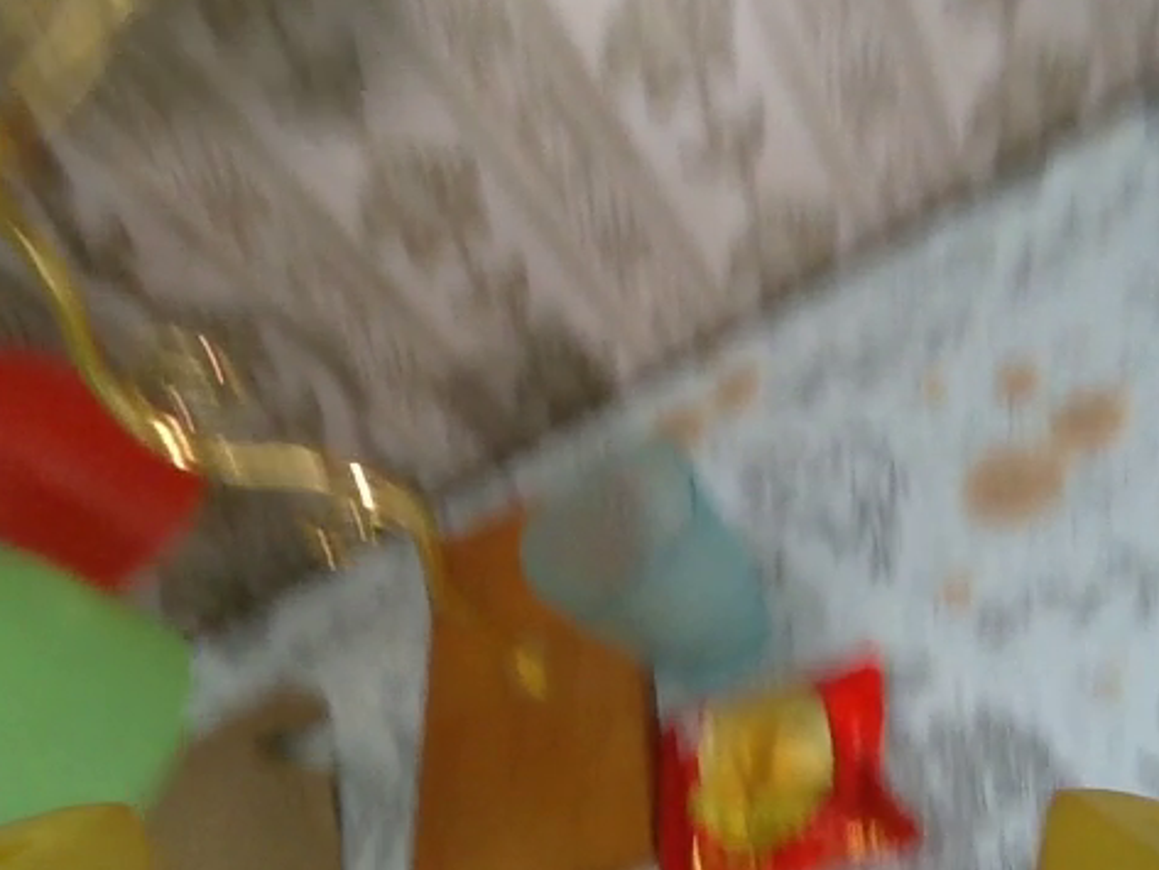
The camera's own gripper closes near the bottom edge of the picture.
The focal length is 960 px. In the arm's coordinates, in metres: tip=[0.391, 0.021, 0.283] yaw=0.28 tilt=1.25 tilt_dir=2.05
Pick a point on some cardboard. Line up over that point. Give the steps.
Cardboard: at (535, 787)
Going straight down, the gripper lands: below the picture
Offset right in the picture ≈ -0.171 m
Offset up in the picture ≈ 0.149 m
Picture right, in the arm's axes = (cos(yaw), sin(yaw)) = (cos(0.28), sin(0.28)) = (0.961, 0.276)
Picture up, in the arm's axes = (-sin(yaw), cos(yaw)) = (-0.276, 0.961)
Move = offset right × picture right + offset up × picture up = -0.171 × (0.961, 0.276) + 0.149 × (-0.276, 0.961) = (-0.205, 0.096) m
Goal = tip + move = (0.391, 0.021) + (-0.205, 0.096) = (0.186, 0.117) m
Length of the move = √((-0.205)² + 0.096²) = 0.226 m
Lined up already (within 0.02 m)? 0.226 ≥ 0.02, so no
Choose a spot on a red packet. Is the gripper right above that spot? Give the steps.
Red packet: at (775, 800)
Going straight down, the gripper lands: below the picture
Offset right in the picture ≈ -0.066 m
Offset up in the picture ≈ 0.116 m
Picture right, in the arm's axes = (cos(yaw), sin(yaw)) = (cos(0.28), sin(0.28)) = (0.961, 0.276)
Picture up, in the arm's axes = (-sin(yaw), cos(yaw)) = (-0.276, 0.961)
Move = offset right × picture right + offset up × picture up = -0.066 × (0.961, 0.276) + 0.116 × (-0.276, 0.961) = (-0.095, 0.093) m
Goal = tip + move = (0.391, 0.021) + (-0.095, 0.093) = (0.296, 0.114) m
Length of the move = √((-0.095)² + 0.093²) = 0.133 m
Lined up (within 0.02 m)? 0.133 ≥ 0.02, so no
